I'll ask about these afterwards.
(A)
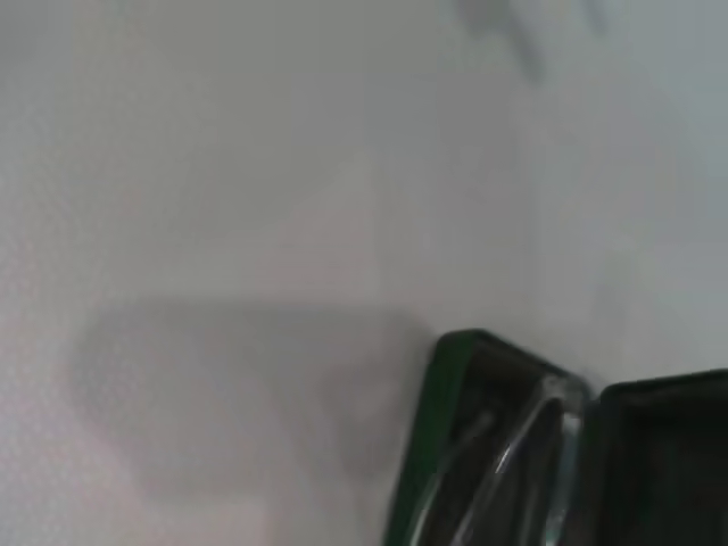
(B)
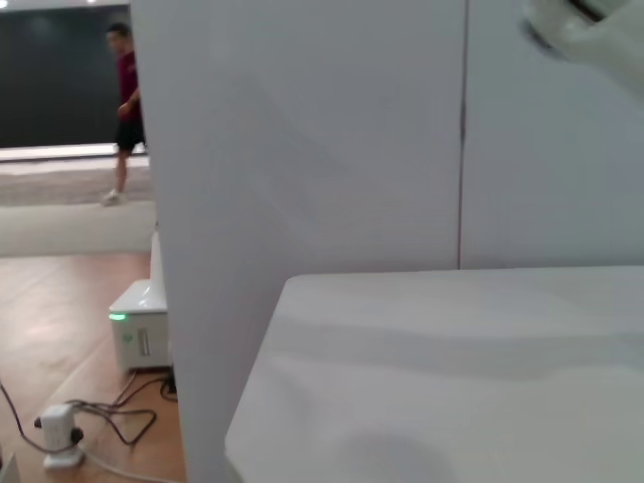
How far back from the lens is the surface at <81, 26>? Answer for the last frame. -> 5.347m
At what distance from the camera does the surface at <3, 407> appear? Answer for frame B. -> 2.225m
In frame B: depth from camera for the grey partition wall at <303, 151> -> 0.742m
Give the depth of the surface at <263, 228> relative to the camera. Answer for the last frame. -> 0.774m
